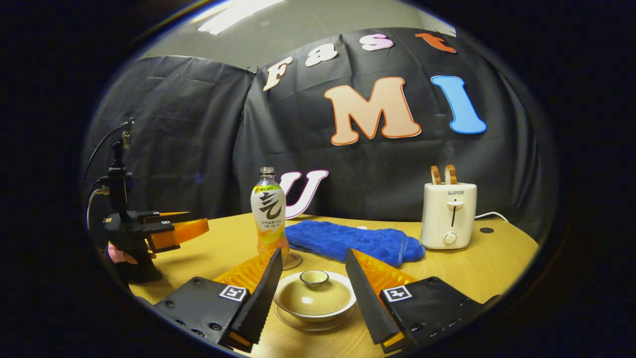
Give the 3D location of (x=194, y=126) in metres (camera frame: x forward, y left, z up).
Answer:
(0.777, 0.859, 0.446)

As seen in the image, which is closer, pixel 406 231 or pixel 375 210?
pixel 406 231

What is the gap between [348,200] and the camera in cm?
75.4

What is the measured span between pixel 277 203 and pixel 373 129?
54.0cm

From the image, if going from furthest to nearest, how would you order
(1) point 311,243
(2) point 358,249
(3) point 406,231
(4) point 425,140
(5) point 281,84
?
(5) point 281,84
(4) point 425,140
(3) point 406,231
(1) point 311,243
(2) point 358,249

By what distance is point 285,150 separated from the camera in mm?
960

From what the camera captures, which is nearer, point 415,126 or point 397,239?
point 397,239

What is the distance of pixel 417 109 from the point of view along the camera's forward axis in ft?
1.635

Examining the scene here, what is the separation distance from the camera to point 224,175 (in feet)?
3.229

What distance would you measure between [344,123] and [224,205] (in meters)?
0.967

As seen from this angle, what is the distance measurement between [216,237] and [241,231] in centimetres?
10.9

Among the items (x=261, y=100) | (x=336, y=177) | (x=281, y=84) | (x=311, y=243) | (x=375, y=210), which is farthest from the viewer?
(x=261, y=100)

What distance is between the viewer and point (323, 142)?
789 millimetres

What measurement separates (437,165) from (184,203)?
136.1 cm

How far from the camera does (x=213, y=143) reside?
0.914 m

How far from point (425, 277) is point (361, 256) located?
0.203m

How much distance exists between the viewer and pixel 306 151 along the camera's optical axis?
859 mm

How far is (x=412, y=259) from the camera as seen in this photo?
0.850 feet

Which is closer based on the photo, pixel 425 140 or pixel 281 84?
pixel 425 140

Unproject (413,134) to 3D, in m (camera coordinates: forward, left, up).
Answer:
(0.532, -0.380, 0.220)

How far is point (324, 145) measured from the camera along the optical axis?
2.578ft

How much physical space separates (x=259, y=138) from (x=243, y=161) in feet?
0.706

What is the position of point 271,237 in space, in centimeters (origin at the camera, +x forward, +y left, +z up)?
(28.5, 9.5, -12.2)
